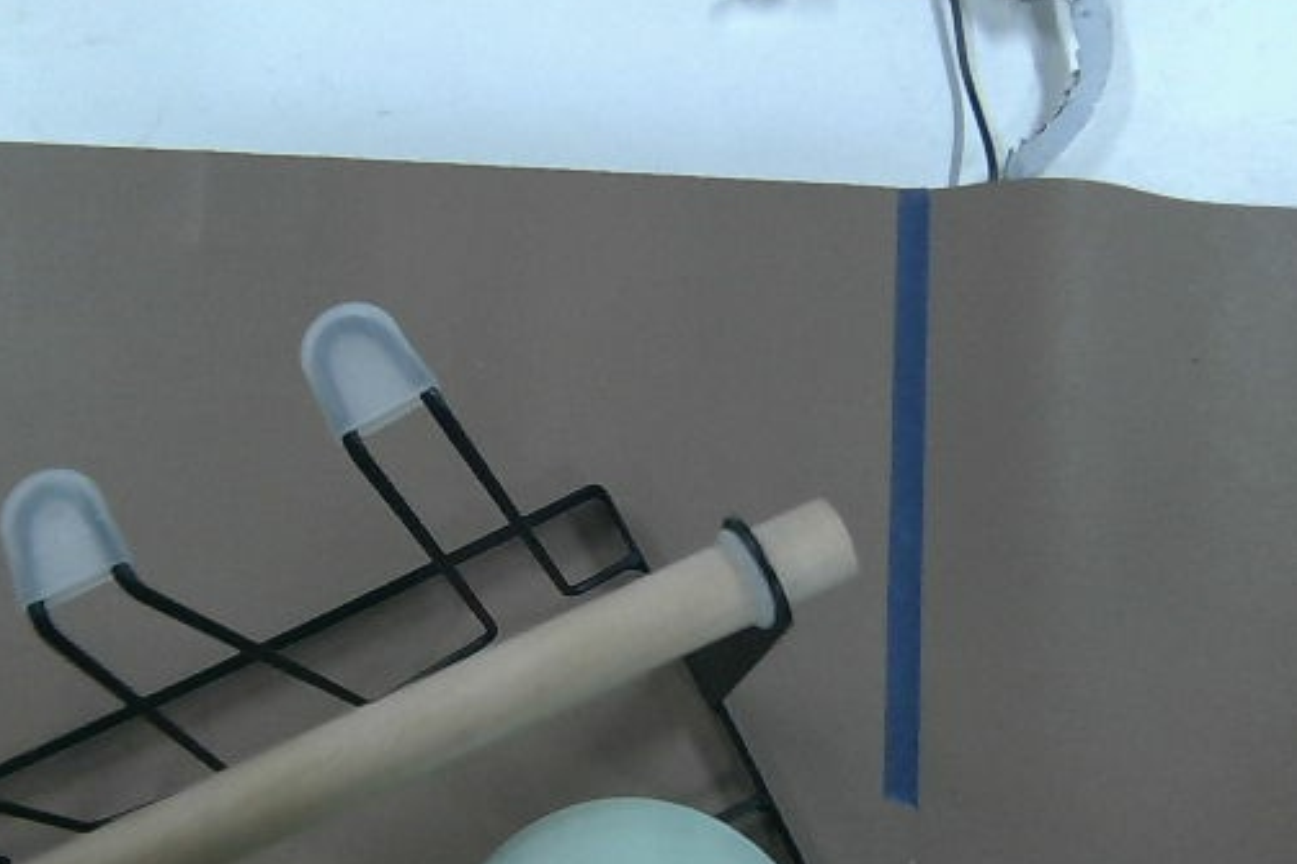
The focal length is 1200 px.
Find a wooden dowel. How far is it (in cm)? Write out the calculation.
Position in the image: (295, 749)
Endpoints: (212, 780), (246, 853)
Apparent span = √((246 − 212)² + (853 − 780)²) = 81 px
Actual span ≈ 1.2 cm
Depth = focal length × actual span / apparent span = 1200 × 1.2 / 81 = 17.8 cm
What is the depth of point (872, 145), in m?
0.466
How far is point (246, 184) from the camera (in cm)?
39.9
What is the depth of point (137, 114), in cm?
43.6
